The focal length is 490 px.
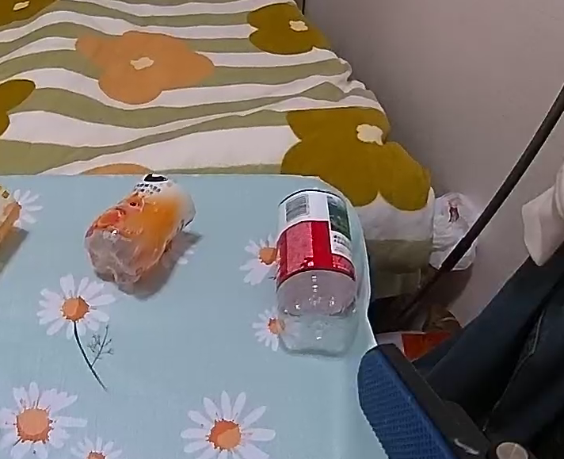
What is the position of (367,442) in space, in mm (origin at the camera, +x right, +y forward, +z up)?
(70, 331, -153)

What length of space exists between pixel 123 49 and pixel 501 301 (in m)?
0.91

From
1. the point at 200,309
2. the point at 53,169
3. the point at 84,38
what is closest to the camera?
the point at 200,309

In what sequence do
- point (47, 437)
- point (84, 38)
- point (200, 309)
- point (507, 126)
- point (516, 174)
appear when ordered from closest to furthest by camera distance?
1. point (47, 437)
2. point (200, 309)
3. point (516, 174)
4. point (507, 126)
5. point (84, 38)

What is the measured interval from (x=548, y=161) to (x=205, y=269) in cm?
62.7

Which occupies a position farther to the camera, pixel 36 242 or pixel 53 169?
pixel 53 169

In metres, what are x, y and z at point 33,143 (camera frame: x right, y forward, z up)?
(-0.397, 0.706, 0.140)

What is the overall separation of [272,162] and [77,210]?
32.4cm

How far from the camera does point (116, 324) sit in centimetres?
36.2

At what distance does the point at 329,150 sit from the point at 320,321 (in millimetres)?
370

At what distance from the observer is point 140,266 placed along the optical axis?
1.187 feet

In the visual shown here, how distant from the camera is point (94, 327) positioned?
13.99 inches

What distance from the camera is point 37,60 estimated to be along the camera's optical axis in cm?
85.6

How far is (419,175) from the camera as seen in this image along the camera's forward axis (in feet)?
2.32

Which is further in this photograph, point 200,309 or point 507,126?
point 507,126

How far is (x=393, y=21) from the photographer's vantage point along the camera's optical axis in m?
1.11

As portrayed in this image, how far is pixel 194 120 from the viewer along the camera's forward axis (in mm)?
828

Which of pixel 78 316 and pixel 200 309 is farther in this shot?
pixel 200 309

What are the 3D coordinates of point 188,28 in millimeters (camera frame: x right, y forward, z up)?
(-209, 1103, 489)

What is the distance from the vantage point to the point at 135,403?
12.73 inches

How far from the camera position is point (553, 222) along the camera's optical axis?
1.111 ft

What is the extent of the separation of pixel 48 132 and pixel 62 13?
471 mm

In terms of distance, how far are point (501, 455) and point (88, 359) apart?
0.32 m
